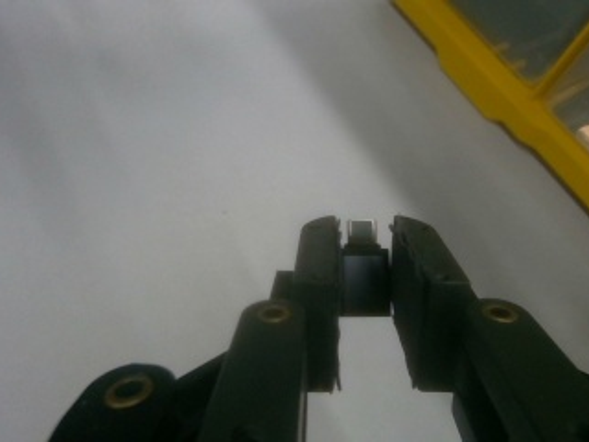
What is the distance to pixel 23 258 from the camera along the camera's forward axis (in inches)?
7.28

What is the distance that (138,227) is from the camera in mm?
194

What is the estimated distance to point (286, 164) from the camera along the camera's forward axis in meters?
0.214

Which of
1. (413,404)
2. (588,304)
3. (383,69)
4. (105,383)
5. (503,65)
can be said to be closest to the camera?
(105,383)

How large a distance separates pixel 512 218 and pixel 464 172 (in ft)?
0.118

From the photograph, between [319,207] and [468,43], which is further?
[468,43]

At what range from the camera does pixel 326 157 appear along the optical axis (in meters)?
0.218

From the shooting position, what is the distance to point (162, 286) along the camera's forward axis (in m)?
0.183

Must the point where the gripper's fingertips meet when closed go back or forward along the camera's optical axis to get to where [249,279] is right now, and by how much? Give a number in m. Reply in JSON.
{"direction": "forward", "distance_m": 0.075}

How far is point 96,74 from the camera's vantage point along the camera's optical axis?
23.3 centimetres

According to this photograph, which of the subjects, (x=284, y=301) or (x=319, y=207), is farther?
(x=319, y=207)

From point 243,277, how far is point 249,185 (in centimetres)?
4.9

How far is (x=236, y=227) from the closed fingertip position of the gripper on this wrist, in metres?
0.097

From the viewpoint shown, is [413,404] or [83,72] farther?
[83,72]

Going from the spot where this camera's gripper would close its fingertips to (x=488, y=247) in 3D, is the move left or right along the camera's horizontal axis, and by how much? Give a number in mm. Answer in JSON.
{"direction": "right", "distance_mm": 82}

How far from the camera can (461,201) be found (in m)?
0.210

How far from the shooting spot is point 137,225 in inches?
7.65

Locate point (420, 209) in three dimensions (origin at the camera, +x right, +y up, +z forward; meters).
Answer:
(0.067, 0.006, 0.207)

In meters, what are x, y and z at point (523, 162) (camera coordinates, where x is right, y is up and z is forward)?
(0.135, 0.034, 0.224)

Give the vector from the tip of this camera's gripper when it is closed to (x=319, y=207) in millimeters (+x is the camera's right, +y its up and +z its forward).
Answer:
(-6, 14, 93)

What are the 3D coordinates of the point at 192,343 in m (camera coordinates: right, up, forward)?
(-0.043, -0.052, 0.173)

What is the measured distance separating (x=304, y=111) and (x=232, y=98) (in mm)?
41

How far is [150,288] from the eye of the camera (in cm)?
18.2

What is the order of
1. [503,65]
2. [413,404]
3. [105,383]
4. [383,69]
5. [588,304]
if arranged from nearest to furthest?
1. [105,383]
2. [413,404]
3. [588,304]
4. [503,65]
5. [383,69]

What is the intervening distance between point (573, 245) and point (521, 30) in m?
0.121

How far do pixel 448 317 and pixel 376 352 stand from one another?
0.368ft

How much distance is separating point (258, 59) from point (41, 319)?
0.177 meters
